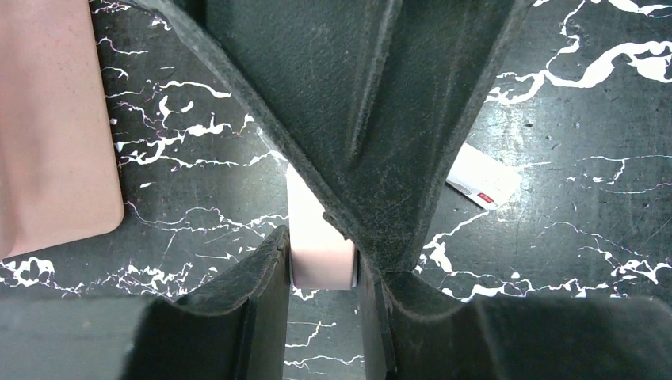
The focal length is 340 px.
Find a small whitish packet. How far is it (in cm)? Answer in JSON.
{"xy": [482, 177], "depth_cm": 18.7}
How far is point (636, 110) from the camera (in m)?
0.20
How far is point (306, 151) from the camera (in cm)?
7.6
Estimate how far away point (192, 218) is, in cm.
25.6
